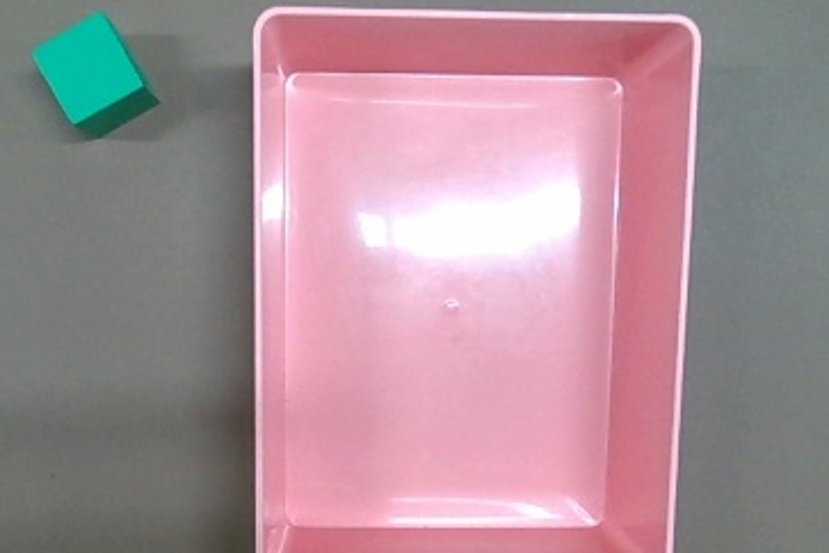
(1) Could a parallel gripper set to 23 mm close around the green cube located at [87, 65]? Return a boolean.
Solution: false
